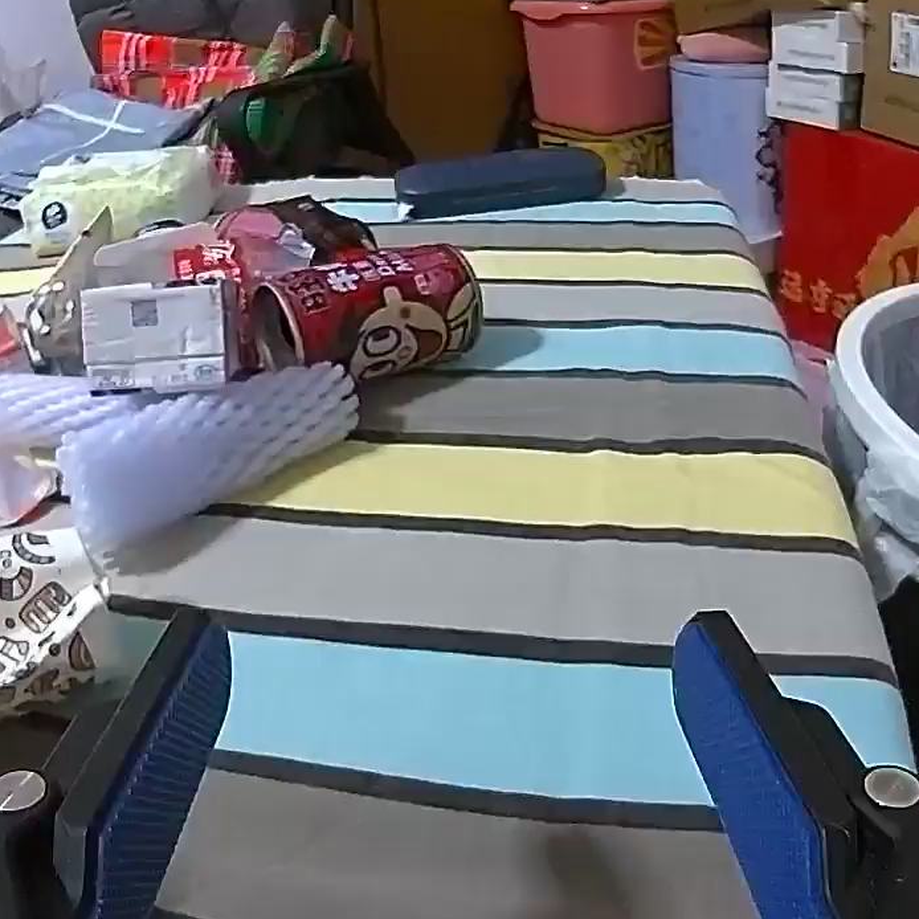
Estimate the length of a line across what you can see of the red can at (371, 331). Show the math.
Actual size ≈ 5.0 cm
Endpoints: (356, 254), (381, 376)
Size in the image = √((381 - 356)² + (376 - 254)²) = 125 px
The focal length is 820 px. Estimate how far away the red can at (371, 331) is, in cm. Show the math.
Distance from the camera = focal length × actual size / size in the image = 820 × 5.0 / 125 = 32.8 cm
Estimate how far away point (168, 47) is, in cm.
98.8
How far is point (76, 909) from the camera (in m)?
0.061
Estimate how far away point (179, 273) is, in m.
0.332
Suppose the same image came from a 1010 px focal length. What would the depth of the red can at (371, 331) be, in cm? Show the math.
Distance from the camera = focal length × actual size / size in the image = 1010 × 5.0 / 125 = 40.4 cm
